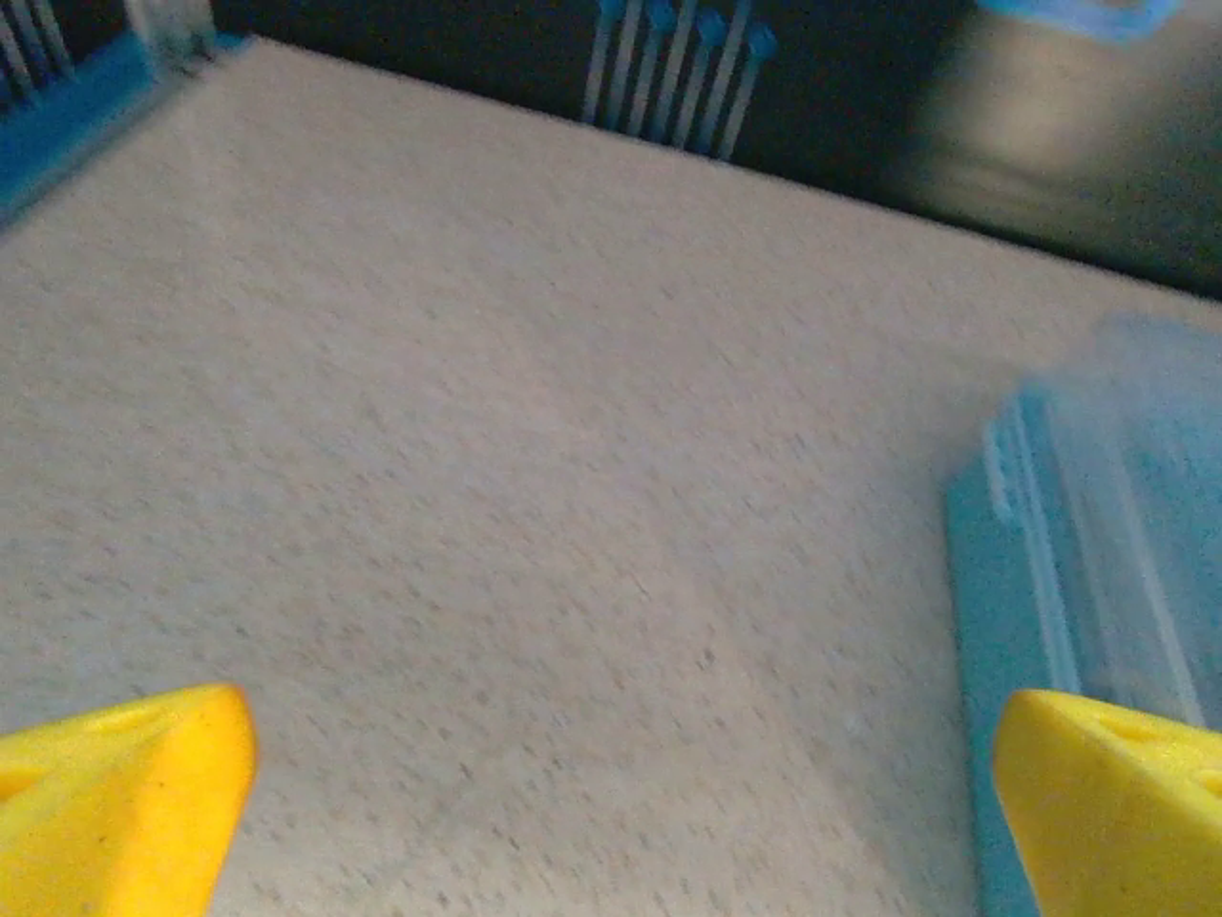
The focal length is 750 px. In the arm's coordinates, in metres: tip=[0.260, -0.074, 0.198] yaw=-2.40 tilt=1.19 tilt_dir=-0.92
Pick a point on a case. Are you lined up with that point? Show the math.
Case: at (1117, 554)
Going straight down, the gripper lands: below the picture
Offset right in the picture ≈ 0.209 m
Offset up in the picture ≈ 0.117 m
Picture right, in the arm's axes = (cos(yaw), sin(yaw)) = (cos(-2.40), sin(-2.40)) = (-0.737, -0.675)
Picture up, in the arm's axes = (-sin(yaw), cos(yaw)) = (0.675, -0.737)
Move = offset right × picture right + offset up × picture up = 0.209 × (-0.737, -0.675) + 0.117 × (0.675, -0.737) = (-0.075, -0.227) m
Target = tip + move = (0.260, -0.074) + (-0.075, -0.227) = (0.185, -0.301) m
Distance to move = √((-0.075)² + (-0.227)²) = 0.239 m
Lined up (within 0.02 m)? 0.239 ≥ 0.02, so no
